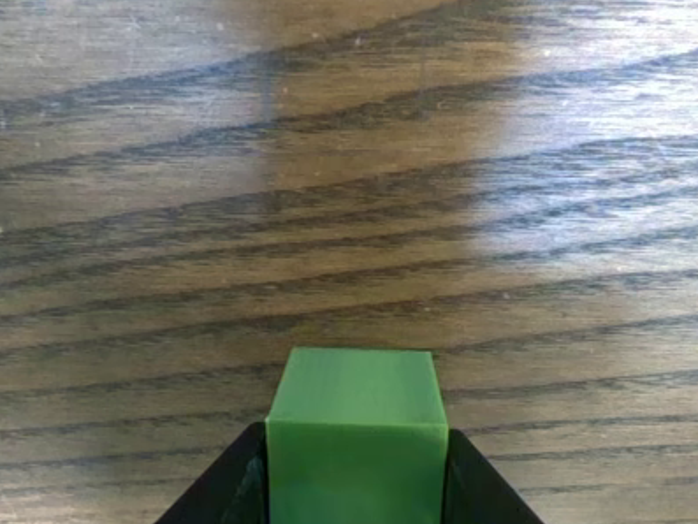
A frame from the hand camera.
the wooden table @ [357, 171] to the green cube @ [357, 456] dist (cm) = 5
foreground pick, point [563, 507] vs the green cube @ [357, 456] = green cube @ [357, 456]
true distance point [563, 507] to point [60, 280] (cm) = 11
camera depth of the wooden table @ [357, 171] (cm) = 10
